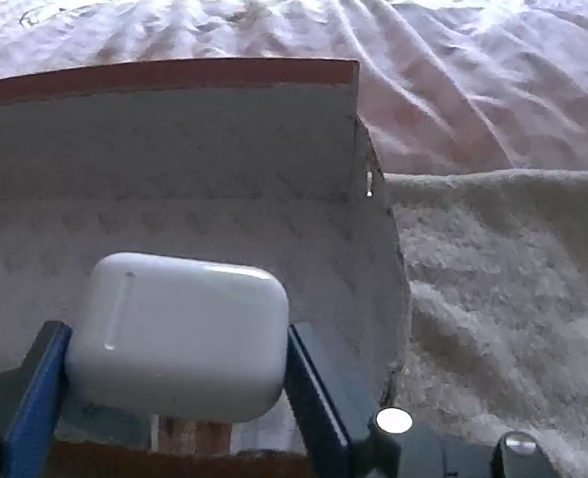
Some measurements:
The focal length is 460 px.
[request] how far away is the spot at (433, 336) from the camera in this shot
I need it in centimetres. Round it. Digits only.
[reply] 20
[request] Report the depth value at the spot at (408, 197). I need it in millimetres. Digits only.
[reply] 268
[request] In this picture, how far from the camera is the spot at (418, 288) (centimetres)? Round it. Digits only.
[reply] 22
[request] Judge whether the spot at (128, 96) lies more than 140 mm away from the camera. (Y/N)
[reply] Y
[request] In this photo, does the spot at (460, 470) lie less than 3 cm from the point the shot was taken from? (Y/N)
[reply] N
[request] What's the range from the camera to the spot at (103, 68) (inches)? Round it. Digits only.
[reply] 8
